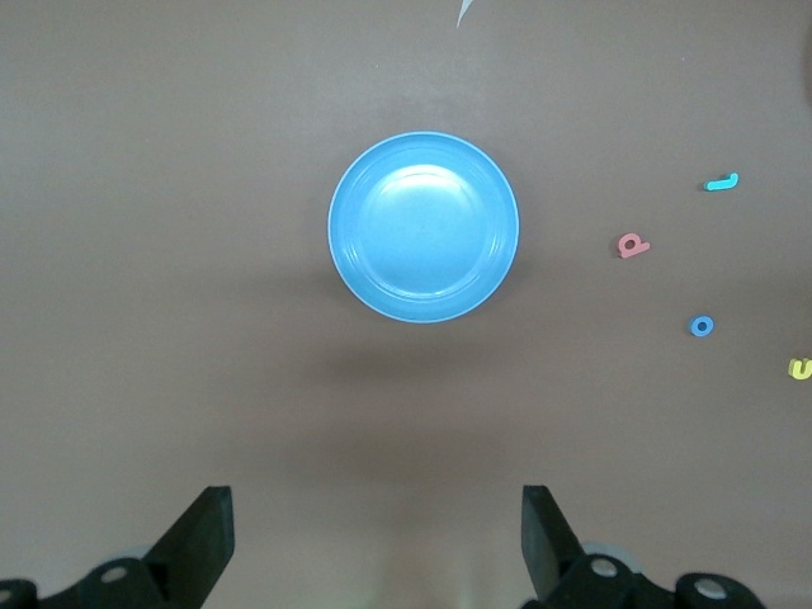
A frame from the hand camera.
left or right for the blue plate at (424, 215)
right
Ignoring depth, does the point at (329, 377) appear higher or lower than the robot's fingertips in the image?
higher
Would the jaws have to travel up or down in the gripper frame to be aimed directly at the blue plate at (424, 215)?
up
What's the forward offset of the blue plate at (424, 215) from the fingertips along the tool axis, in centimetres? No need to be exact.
~37 cm
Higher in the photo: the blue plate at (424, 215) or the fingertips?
the blue plate at (424, 215)
